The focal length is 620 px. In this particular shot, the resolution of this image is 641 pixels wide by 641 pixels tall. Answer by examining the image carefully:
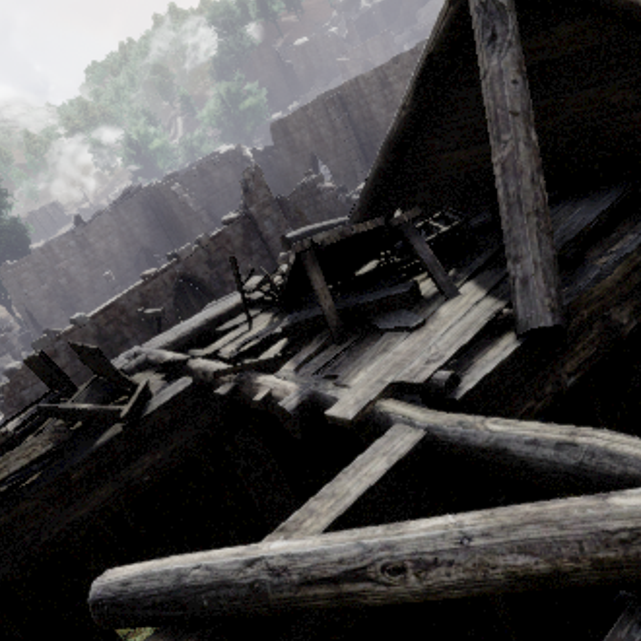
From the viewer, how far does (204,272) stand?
23939mm

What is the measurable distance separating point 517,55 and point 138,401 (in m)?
5.57

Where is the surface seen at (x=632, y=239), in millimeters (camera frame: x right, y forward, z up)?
(3233, 6515, 788)

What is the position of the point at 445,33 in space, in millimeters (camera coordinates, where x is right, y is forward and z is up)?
(1578, 8334, 3452)

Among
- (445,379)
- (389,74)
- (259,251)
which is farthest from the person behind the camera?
(389,74)

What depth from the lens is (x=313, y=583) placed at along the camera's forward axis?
3362 millimetres

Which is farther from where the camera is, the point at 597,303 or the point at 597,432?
the point at 597,303

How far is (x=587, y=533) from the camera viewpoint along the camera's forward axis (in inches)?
108

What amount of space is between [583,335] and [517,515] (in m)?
3.40

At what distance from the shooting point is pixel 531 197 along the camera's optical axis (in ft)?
19.1

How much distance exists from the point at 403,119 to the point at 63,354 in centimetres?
1532

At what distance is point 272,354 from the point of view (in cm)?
771

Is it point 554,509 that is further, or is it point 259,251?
point 259,251

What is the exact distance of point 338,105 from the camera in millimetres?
40304

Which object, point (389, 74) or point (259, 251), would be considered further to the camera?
point (389, 74)

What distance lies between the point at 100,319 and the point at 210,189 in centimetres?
2632

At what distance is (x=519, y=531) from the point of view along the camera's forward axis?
2915 mm

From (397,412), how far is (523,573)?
242cm

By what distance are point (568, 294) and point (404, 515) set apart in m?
2.74

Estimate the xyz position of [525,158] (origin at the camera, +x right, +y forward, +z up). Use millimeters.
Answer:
(1912, 6005, 1447)

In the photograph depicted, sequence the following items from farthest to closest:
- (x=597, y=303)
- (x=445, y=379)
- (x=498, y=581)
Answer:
(x=597, y=303) → (x=445, y=379) → (x=498, y=581)

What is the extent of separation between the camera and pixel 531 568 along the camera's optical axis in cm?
283

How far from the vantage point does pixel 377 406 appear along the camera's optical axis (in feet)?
17.8
